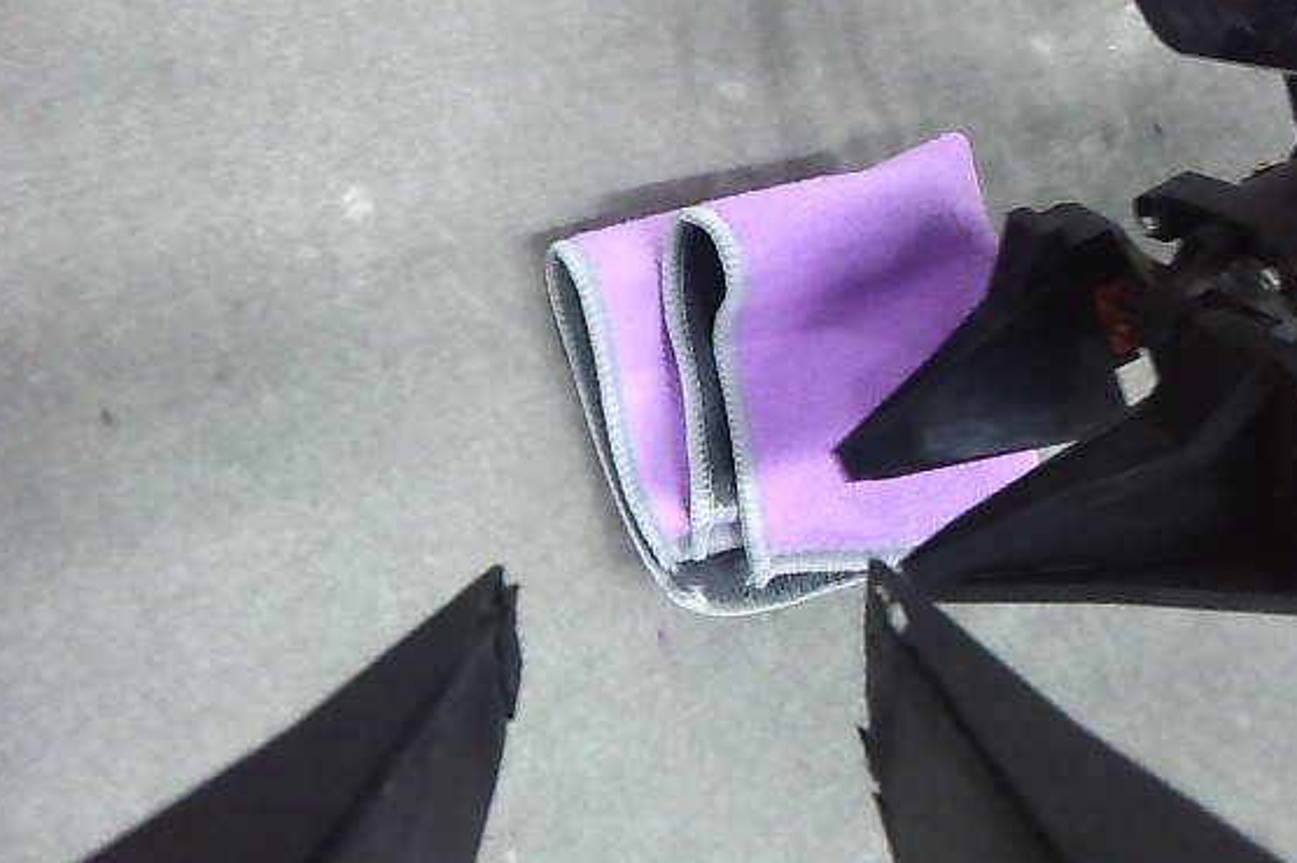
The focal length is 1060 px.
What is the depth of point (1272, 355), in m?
0.183
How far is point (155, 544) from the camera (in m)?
0.273
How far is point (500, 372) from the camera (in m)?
0.309
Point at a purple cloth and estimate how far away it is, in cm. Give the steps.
Pixel: (738, 325)
Edge pixels: (753, 193), (854, 571)
Apparent span = sqrt((854 - 753)**2 + (571 - 193)**2) = 391 px
Actual span ~ 11.6 cm
Distance = focal length * actual span / apparent span = 1060 * 11.6 / 391 = 31.4 cm
